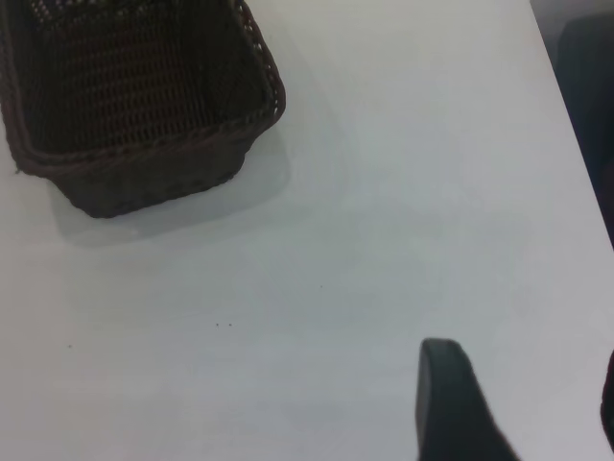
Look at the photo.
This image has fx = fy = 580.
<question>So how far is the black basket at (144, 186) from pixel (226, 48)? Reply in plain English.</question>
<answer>I get 139 millimeters.</answer>
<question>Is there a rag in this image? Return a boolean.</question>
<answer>False</answer>
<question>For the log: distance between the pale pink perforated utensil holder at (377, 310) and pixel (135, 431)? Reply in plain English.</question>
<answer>This photo doesn't show any pale pink perforated utensil holder.</answer>
